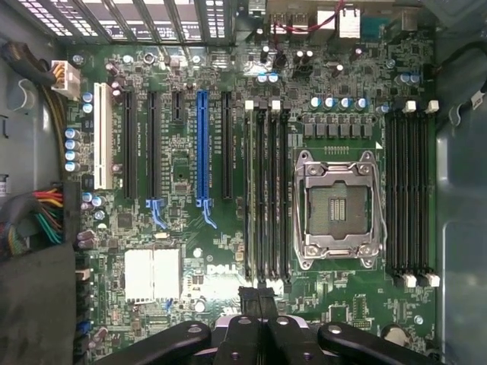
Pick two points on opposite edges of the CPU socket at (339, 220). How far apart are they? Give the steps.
Actual size ≈ 8.4 cm
Endpoints: (339, 162), (339, 258)
Size in the image = 258 - 162 = 96 px
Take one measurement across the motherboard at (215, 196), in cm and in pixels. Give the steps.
Actual size ≈ 30.7 cm
Endpoints: (82, 200), (434, 191)
Size in the image = √((434 - 82)² + (200 - 191)²) = 352 px
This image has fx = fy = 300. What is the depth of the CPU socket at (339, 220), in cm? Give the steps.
Depth = focal length · actual size / size in the image = 300 · 8.4 / 96 = 26.2 cm
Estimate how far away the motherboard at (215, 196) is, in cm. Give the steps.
Depth = focal length · actual size / size in the image = 300 · 30.7 / 352 = 26.2 cm
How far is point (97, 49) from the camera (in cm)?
25.6
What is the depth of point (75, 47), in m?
0.26
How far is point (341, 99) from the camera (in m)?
0.26
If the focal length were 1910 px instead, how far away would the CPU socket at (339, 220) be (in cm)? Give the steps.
Depth = focal length · actual size / size in the image = 1910 · 8.4 / 96 = 167.1 cm
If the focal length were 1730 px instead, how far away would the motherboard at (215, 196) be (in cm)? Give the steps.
Depth = focal length · actual size / size in the image = 1730 · 30.7 / 352 = 150.9 cm
